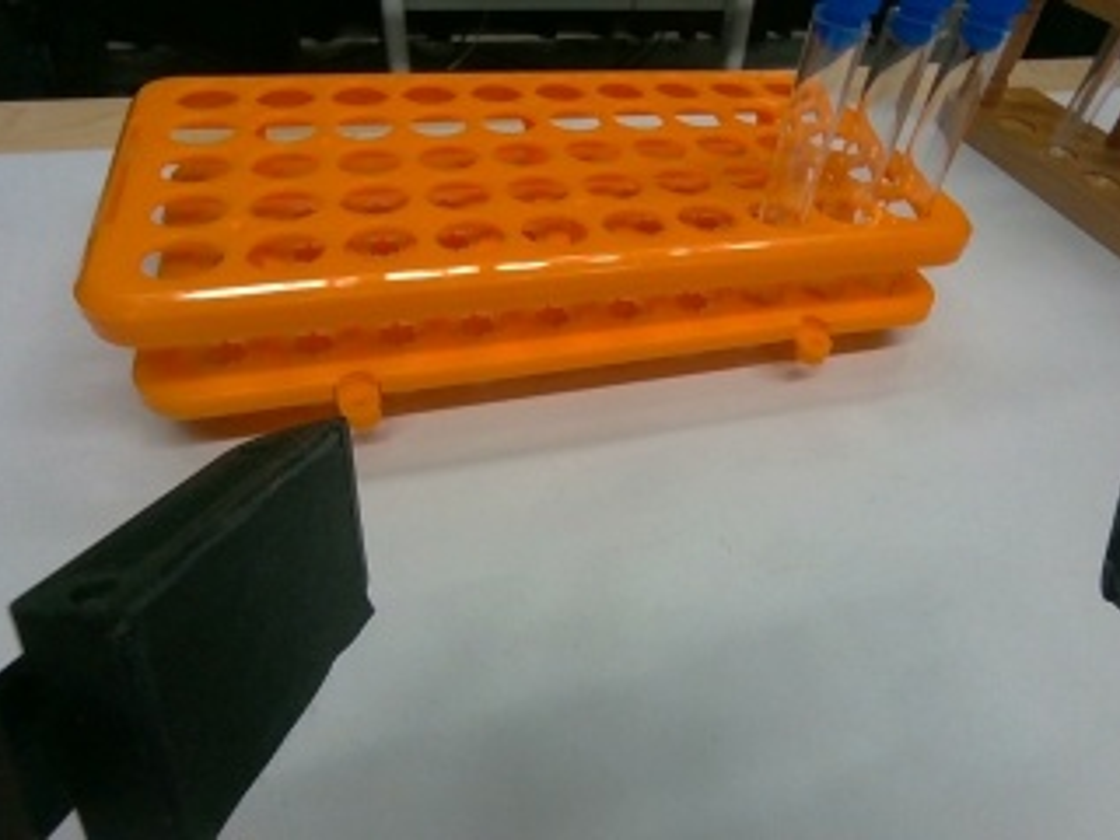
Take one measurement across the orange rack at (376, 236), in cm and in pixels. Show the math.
True span ≈ 23.8 cm
Edge pixels: (88, 254), (963, 243)
Apparent span = √((963 − 88)² + (254 − 243)²) = 875 px
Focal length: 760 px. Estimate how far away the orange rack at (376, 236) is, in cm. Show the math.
Distance from the camera = focal length × true span ÷ apparent span = 760 × 23.8 ÷ 875 = 20.7 cm
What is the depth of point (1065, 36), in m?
1.291
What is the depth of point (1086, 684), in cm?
18.2
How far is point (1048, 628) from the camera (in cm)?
19.2
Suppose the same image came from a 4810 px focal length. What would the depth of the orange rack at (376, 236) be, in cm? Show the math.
Distance from the camera = focal length × true span ÷ apparent span = 4810 × 23.8 ÷ 875 = 130.8 cm
